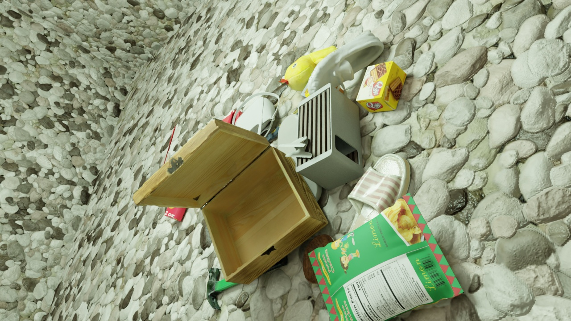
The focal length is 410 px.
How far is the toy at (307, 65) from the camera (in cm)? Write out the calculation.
Opposite edges: (331, 45), (296, 90)
Physical span ≈ 18.2 cm
Span in pixels = √((331 − 296)² + (90 − 45)²) = 57 px
Depth = focal length × physical span / span in pixels = 410 × 18.2 / 57 = 130.9 cm
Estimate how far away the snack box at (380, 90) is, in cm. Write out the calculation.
Opposite edges: (390, 61), (373, 112)
Physical span ≈ 13.5 cm
Span in pixels = √((390 − 373)² + (112 − 61)²) = 54 px
Depth = focal length × physical span / span in pixels = 410 × 13.5 / 54 = 102.5 cm
